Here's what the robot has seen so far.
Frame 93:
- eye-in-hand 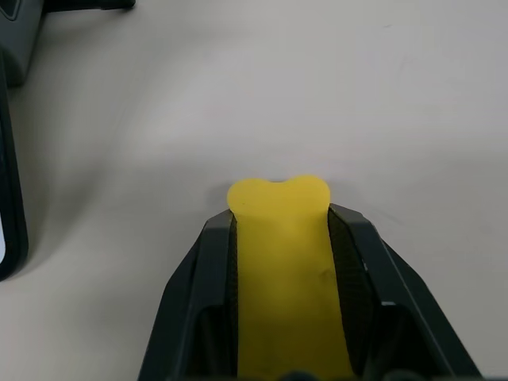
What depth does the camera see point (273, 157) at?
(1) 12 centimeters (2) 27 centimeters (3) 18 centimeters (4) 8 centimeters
(1)
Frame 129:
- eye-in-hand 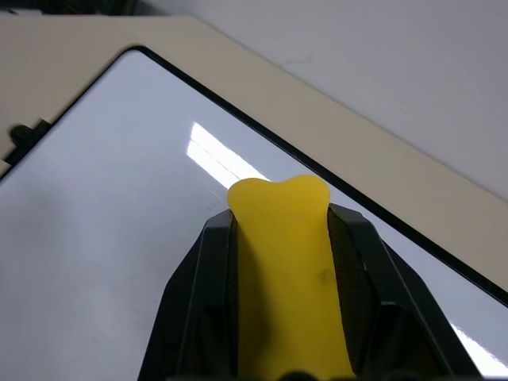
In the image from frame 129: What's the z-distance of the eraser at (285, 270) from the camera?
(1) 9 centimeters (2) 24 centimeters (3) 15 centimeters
(1)
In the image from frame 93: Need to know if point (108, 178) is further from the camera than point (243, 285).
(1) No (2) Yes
(2)
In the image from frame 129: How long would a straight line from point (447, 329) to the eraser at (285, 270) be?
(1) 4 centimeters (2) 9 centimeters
(1)
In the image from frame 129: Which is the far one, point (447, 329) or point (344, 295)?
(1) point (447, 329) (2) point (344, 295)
(2)
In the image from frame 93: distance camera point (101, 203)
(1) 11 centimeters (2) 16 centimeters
(1)
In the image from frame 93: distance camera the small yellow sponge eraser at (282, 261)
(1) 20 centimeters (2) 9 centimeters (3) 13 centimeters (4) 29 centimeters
(2)
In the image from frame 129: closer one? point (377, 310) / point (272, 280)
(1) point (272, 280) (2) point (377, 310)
(2)
